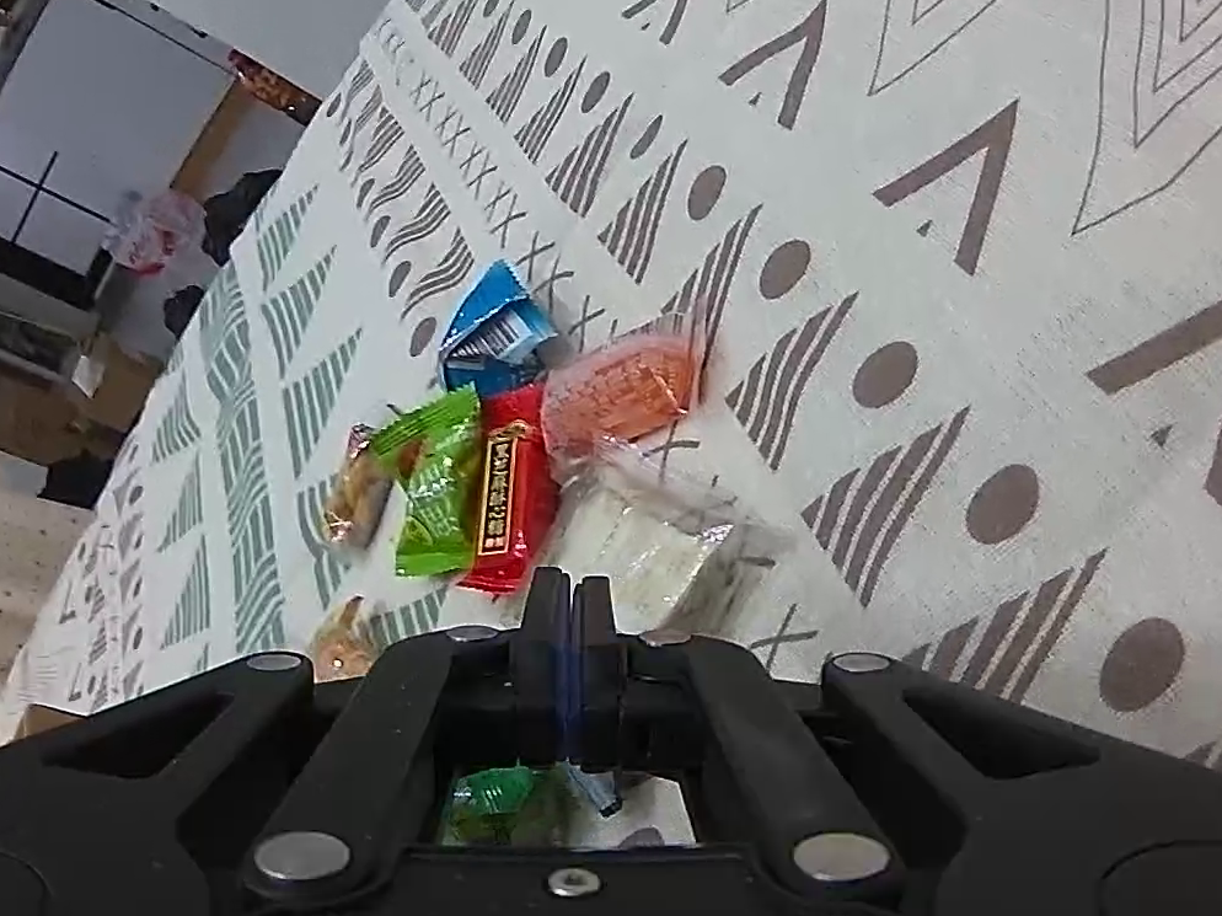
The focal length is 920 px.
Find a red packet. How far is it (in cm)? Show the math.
Position in the image: (518, 485)
Endpoints: (502, 595), (528, 385)
Apparent size = sqrt((528 - 502)^2 + (595 - 385)^2) = 212 px
Real size: about 6.8 cm
Distance = focal length * real size / apparent size = 920 * 6.8 / 212 = 29.5 cm
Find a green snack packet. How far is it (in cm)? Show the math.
Position in the image: (435, 540)
Endpoints: (422, 408), (435, 573)
Apparent size = sqrt((435 - 422)^2 + (573 - 408)^2) = 166 px
Real size: about 5.6 cm
Distance = focal length * real size / apparent size = 920 * 5.6 / 166 = 31.0 cm
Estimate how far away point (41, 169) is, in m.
2.87
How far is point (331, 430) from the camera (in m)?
0.41
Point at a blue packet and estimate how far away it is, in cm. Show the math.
Position in the image: (489, 346)
Endpoints: (466, 385), (531, 297)
Apparent size = sqrt((531 - 466)^2 + (385 - 297)^2) = 109 px
Real size: about 3.7 cm
Distance = focal length * real size / apparent size = 920 * 3.7 / 109 = 31.2 cm
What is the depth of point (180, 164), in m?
2.65
